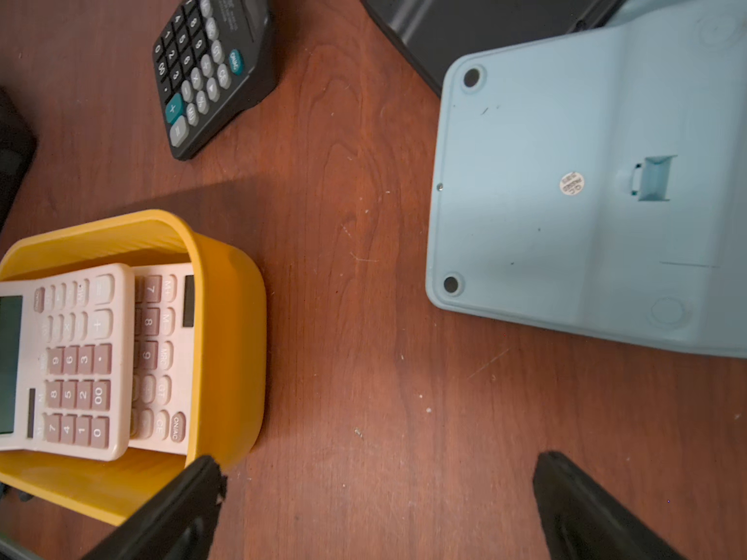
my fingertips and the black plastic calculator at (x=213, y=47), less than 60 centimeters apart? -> yes
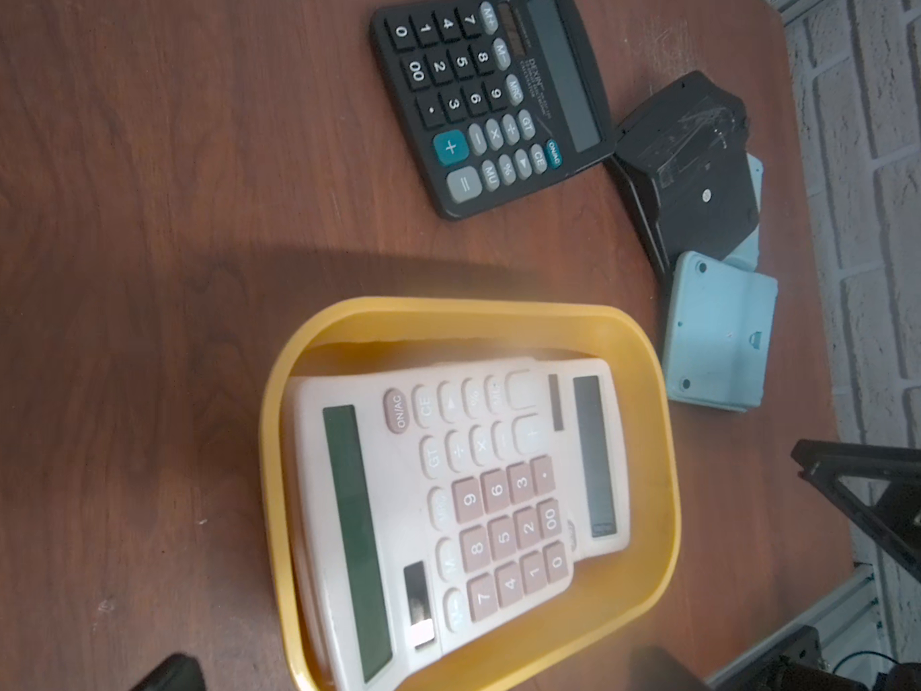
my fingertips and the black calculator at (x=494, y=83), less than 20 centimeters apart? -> no
